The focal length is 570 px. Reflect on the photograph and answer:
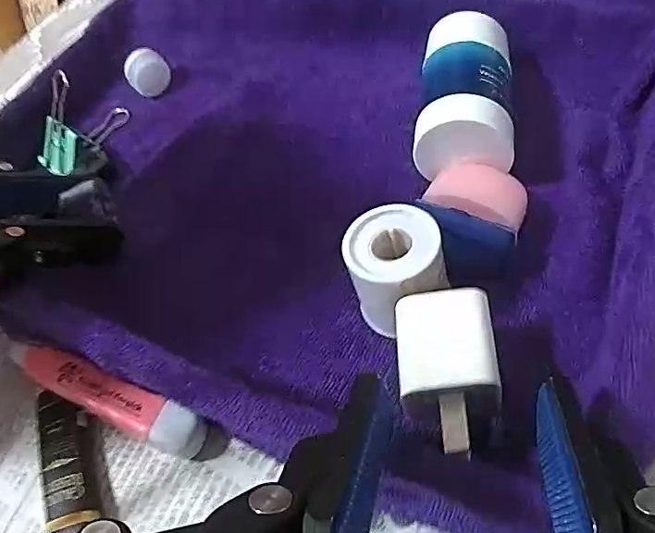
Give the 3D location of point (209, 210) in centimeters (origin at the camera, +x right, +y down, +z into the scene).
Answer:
(-5.0, -2.3, 23.4)

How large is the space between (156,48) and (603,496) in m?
0.340

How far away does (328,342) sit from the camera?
0.184 m

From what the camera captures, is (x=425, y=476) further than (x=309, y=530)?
Yes

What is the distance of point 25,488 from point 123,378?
67mm

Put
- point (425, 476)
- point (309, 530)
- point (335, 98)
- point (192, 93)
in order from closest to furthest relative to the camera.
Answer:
point (309, 530)
point (425, 476)
point (335, 98)
point (192, 93)

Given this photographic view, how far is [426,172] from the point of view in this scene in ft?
0.652

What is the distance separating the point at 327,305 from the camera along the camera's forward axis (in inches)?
7.57

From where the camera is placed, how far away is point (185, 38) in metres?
0.320

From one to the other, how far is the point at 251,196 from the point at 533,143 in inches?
4.57

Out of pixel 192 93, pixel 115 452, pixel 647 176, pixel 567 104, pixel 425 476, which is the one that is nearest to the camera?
pixel 425 476

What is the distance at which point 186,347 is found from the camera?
0.650ft

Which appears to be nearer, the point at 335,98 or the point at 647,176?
the point at 647,176

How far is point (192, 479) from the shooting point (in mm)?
173

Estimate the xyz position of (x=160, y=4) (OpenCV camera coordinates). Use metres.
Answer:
(-0.113, -0.161, 0.324)

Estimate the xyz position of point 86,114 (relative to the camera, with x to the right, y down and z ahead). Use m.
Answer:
(-0.149, -0.087, 0.313)

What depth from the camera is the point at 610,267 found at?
170 millimetres

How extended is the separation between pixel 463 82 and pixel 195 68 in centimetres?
17.8

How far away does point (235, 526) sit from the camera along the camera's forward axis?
7.5 centimetres

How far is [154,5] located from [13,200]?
168mm

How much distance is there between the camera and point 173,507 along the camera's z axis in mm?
169

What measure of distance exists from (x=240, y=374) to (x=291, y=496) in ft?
0.346

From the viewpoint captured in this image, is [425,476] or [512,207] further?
[512,207]
